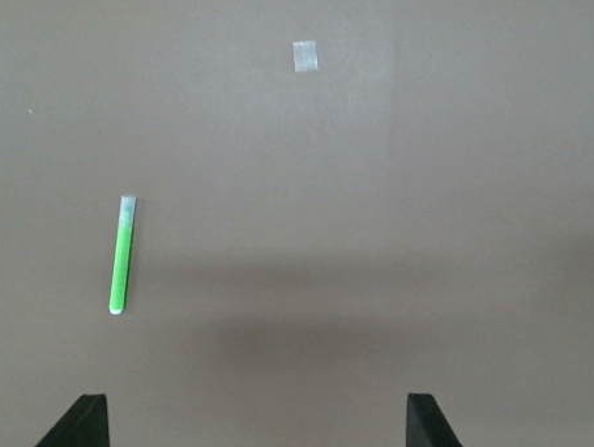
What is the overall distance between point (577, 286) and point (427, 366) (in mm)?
187

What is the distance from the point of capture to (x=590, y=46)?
0.518 metres

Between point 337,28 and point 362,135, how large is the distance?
113mm

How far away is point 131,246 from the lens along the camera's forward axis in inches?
22.05

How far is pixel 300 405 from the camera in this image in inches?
23.08

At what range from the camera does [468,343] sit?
1.876ft

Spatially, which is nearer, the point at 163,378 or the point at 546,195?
the point at 546,195

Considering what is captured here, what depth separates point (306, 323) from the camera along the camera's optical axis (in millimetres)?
571

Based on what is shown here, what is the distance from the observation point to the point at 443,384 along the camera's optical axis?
1.902 feet

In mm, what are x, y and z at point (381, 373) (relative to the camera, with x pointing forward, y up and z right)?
(579, -170, 96)

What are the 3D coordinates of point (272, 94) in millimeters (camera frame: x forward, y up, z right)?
(531, 136, -26)

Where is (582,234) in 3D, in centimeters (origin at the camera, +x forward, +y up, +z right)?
(55.1, -1.2, 31.0)

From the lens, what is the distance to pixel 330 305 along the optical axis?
568 mm

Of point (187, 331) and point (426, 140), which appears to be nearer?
point (426, 140)

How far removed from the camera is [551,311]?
0.565m

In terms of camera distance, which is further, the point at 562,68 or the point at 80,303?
the point at 80,303

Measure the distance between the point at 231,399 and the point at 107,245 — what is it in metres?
0.226

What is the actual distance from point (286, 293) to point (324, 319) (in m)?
0.052

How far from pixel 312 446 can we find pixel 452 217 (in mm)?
309

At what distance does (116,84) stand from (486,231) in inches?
16.85

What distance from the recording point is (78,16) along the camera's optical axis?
0.521 meters
